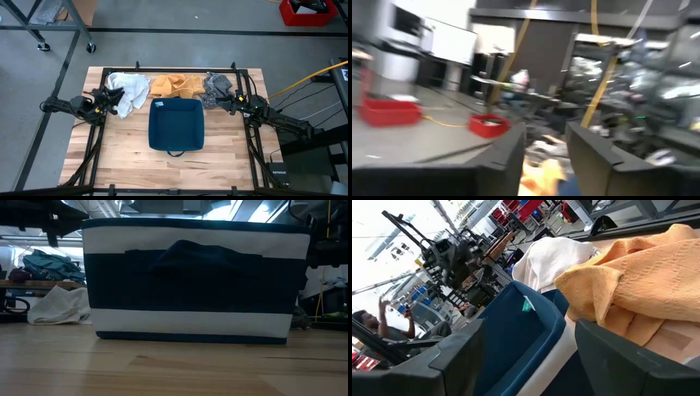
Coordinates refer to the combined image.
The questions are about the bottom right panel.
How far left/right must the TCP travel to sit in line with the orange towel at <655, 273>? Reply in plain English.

That's 6.9 inches right.

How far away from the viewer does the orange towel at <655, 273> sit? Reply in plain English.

That's 10.5 inches.

